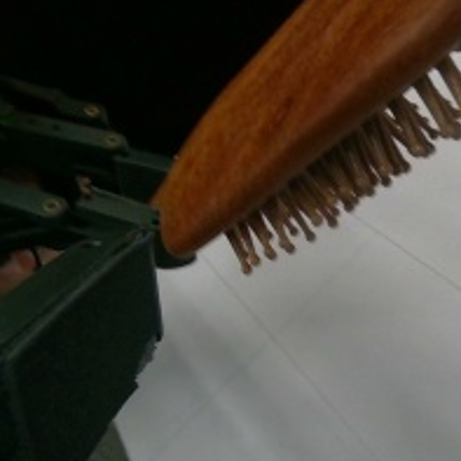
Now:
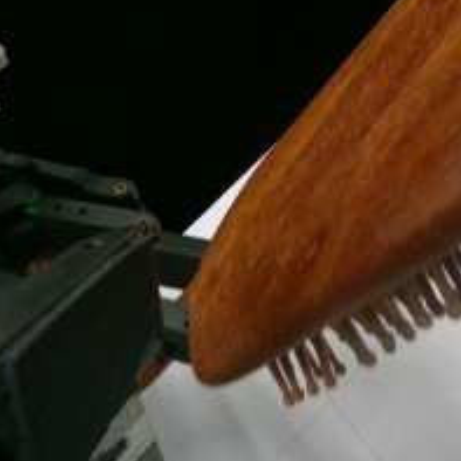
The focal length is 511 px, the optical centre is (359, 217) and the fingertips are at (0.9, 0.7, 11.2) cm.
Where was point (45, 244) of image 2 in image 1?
[18, 158]
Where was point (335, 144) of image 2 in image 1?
[302, 39]
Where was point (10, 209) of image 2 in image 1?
out of view
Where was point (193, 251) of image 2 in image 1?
[160, 166]
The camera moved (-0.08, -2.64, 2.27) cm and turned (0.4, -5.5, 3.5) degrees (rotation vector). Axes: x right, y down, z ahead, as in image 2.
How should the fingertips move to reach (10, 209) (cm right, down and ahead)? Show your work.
In image 1: out of view, so can't triangulate
Depth ~ 18.0 cm
Right of the camera = (x - centre x) * depth / focal length = (10 - 359) * 18.0 / 511 = -12.3 cm
Down from the camera = (y - centre y) * depth / focal length = (209 - 217) * 18.0 / 511 = -0.3 cm
From the fingertips = (right, down, depth) - fingertips = (-12.3, -0.3, 18.0) - (0.9, 0.7, 11.2) = (-13.2, -1.0, 6.8) cm
Between the fingers? no
